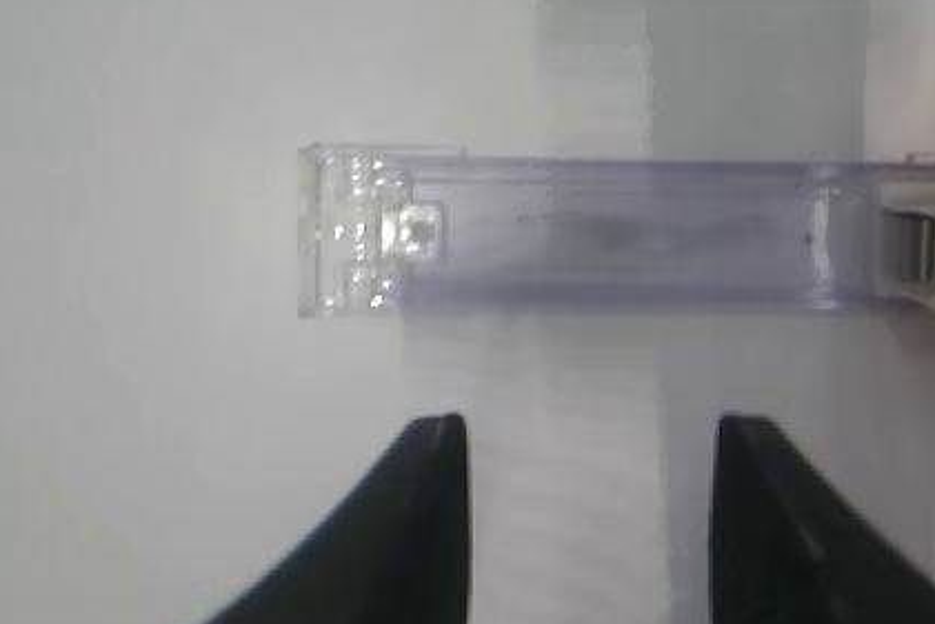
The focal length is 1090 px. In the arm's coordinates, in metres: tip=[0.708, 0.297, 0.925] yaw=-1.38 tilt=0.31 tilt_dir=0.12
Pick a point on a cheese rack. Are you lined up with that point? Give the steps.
Cheese rack: at (605, 229)
Where the gripper would land: (569, 293)
Offset right in the picture: about 0.008 m
Offset up in the picture: about 0.016 m
Picture right, in the arm's axes = (cos(yaw), sin(yaw)) = (cos(-1.38), sin(-1.38)) = (0.190, -0.982)
Picture up, in the arm's axes = (-sin(yaw), cos(yaw)) = (0.982, 0.190)
Move = offset right * picture right + offset up * picture up = 0.008 * (0.190, -0.982) + 0.016 * (0.982, 0.190) = (0.017, -0.005) m
Target = tip + move = (0.708, 0.297) + (0.017, -0.005) = (0.725, 0.292) m
Length of the move = sqrt(0.017^2 + (-0.005)^2) = 0.018 m
Lined up (within 0.02 m)? 0.018 < 0.02, so yes
